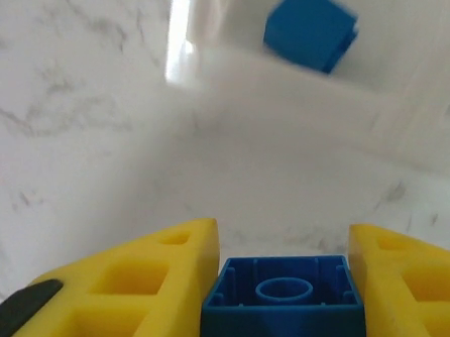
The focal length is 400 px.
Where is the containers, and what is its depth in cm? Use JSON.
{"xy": [187, 30], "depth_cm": 17.7}
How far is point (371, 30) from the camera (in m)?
0.244
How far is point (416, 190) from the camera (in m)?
0.228
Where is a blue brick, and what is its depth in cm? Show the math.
Location: (283, 308)
Edge pixels: (202, 309), (363, 309)
Size in the image = 363 - 202 = 161 px
True size ≈ 3.1 cm
Depth = focal length × true size / size in the image = 400 × 3.1 / 161 = 7.7 cm
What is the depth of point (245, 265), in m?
0.104
